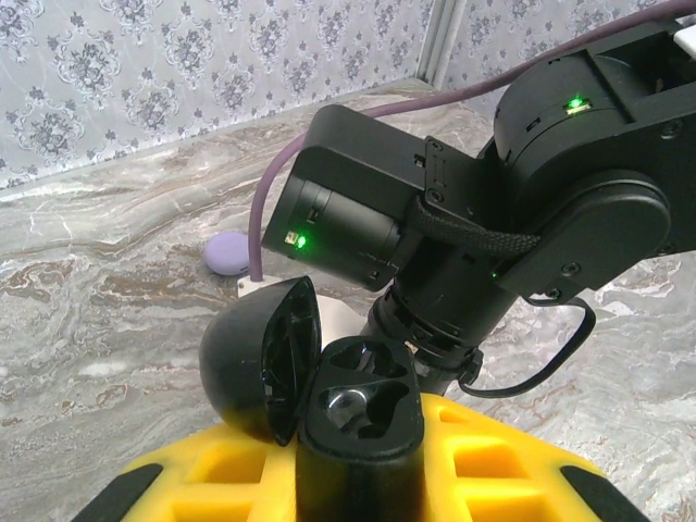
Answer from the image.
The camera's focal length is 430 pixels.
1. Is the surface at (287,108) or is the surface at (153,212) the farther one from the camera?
surface at (287,108)
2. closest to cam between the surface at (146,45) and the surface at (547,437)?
surface at (547,437)
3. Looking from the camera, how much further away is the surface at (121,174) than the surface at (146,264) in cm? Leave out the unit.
8.3
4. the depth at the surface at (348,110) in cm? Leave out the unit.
18.3
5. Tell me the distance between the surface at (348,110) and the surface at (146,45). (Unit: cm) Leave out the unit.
42.3
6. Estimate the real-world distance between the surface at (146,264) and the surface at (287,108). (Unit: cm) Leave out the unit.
38.0
